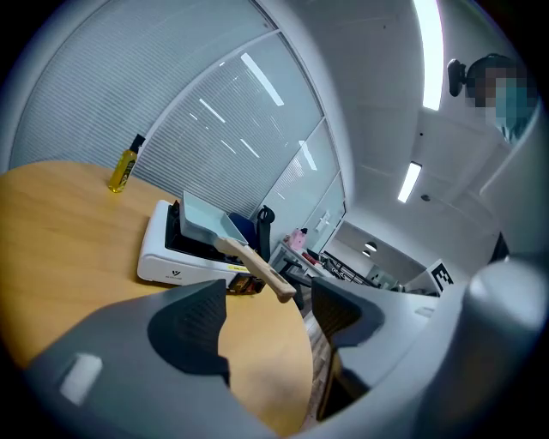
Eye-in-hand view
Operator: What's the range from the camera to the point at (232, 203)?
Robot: 1145 millimeters
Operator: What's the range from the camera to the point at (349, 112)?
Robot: 1576 millimeters
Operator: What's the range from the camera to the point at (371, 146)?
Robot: 1968 millimeters
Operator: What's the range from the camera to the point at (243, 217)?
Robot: 1236 millimeters
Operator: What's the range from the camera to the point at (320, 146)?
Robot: 1535 millimeters
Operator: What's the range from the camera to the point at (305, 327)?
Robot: 335 millimeters
